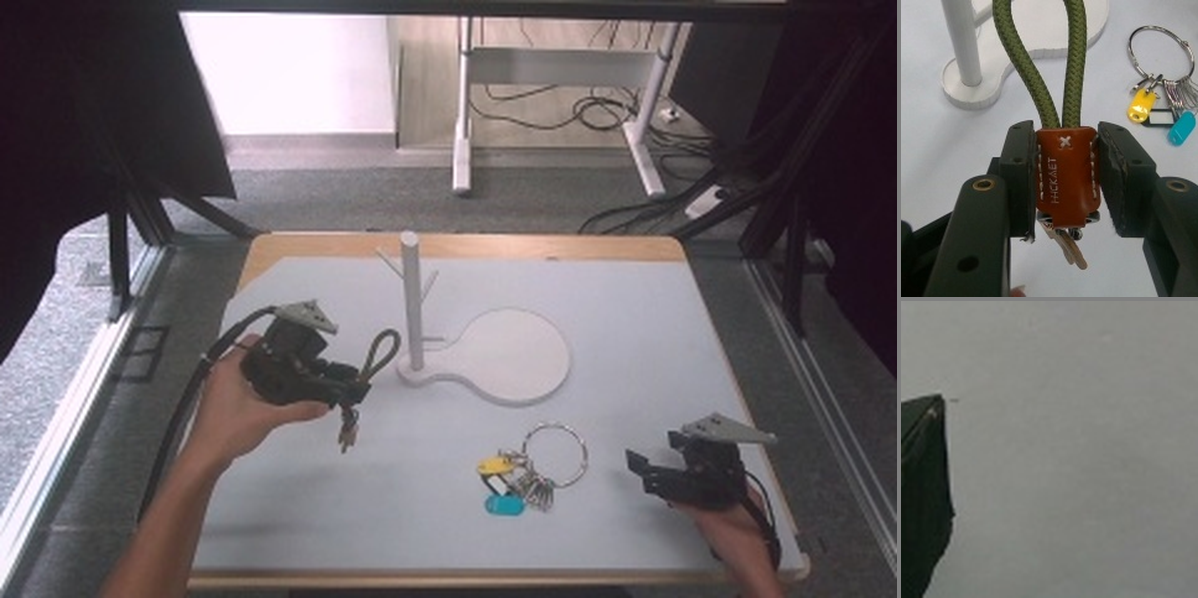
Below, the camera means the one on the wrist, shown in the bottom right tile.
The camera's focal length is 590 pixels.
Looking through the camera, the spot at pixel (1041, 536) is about 13 cm away.
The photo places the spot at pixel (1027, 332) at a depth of 15 cm.
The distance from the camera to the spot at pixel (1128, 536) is 12 cm.
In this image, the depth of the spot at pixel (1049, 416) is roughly 14 cm.
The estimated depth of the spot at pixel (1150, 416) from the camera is 13 cm.
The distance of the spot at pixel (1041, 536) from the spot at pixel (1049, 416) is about 3 cm.
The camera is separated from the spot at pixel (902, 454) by 8 cm.
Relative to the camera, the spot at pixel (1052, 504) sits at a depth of 13 cm.
